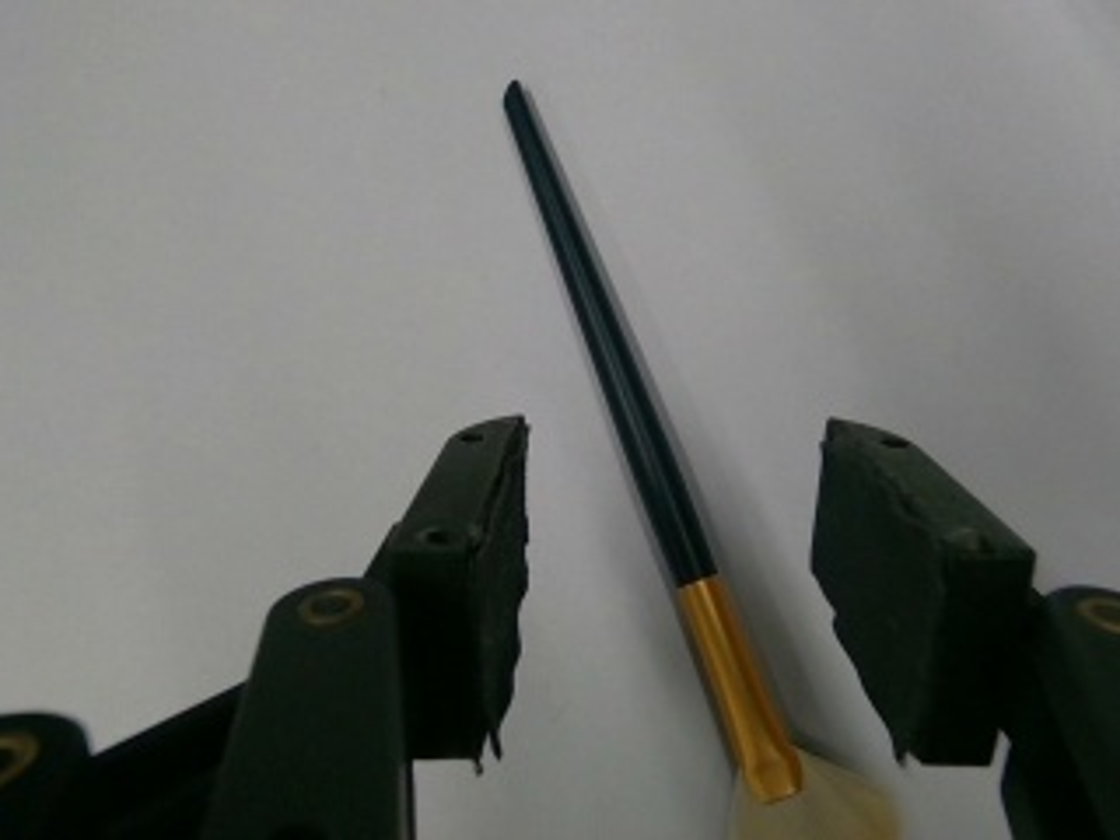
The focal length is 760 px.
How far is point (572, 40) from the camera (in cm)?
16.5
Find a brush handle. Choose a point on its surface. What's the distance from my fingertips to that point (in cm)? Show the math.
Where the fingertips would meet: pixel (658, 464), depth ≈ 11.2 cm
Brush handle: pixel (761, 743), depth ≈ 12.0 cm
Forward = object depth - fingertip depth = 12.0 - 11.2 = 0.8 cm
Right of the fingertips ≈ 1.7 cm
Down from the fingertips ≈ 4.5 cm
Straight-line distance = √(forward² + right² + down²) = √(0.8² + 1.7² + 4.5²) = 4.9 cm
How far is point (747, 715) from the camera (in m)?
0.121
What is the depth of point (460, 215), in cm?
15.9
